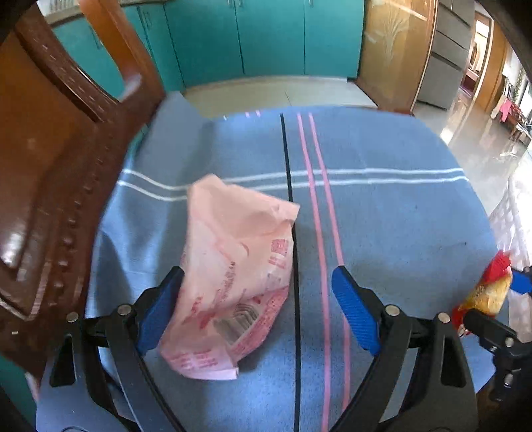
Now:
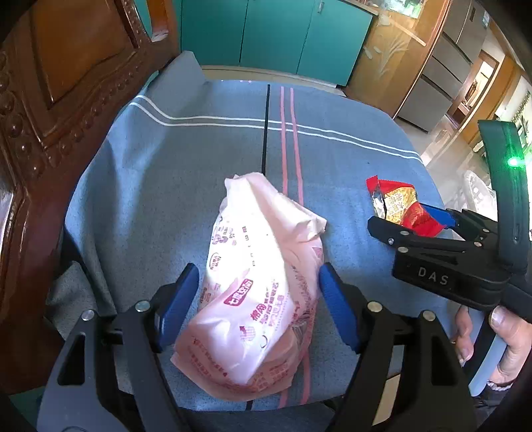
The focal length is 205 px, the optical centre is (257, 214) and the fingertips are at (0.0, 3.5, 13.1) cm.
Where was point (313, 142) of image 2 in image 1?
[351, 196]
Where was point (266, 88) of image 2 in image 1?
[279, 120]
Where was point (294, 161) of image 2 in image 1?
[332, 233]
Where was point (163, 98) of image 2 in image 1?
[157, 164]
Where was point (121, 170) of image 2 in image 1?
[129, 273]
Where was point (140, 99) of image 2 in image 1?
[128, 175]
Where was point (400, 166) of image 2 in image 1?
[449, 197]
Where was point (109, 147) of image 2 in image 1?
[109, 240]
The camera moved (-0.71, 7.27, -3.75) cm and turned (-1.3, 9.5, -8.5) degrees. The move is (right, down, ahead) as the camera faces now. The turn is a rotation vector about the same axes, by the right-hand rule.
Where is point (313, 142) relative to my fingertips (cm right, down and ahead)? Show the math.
In image 1: (351, 196)
Lens distortion: too large to triangulate
Depth ≈ 22.1 cm
Right of the camera ≈ 6.5 cm
Down from the camera ≈ -8.3 cm
From the fingertips = (right, down, depth) − fingertips = (6.5, -8.3, 22.1) − (0.0, 3.5, 13.1) = (6.5, -11.8, 9.0) cm
Between the fingers? no
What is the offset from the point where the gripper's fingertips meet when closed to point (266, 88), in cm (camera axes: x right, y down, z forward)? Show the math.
In image 1: (279, 120)
Lens distortion: too large to triangulate
Depth ≈ 26.7 cm
Right of the camera ≈ 1.3 cm
Down from the camera ≈ -19.1 cm
From the fingertips = (right, down, depth) − fingertips = (1.3, -19.1, 26.7) − (0.0, 3.5, 13.1) = (1.3, -22.6, 13.6) cm
Between the fingers? no
